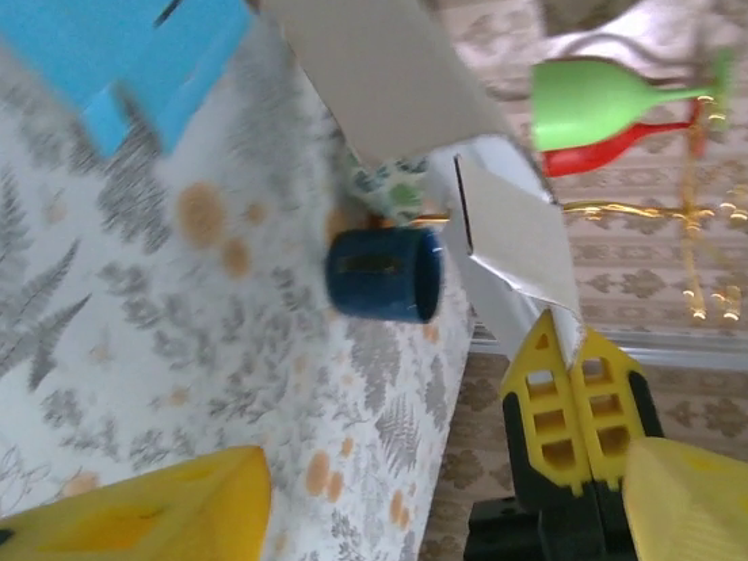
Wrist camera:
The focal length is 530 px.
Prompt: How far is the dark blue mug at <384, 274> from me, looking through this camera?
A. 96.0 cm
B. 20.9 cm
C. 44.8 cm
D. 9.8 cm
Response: C.

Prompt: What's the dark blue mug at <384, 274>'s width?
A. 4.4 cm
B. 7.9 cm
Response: B.

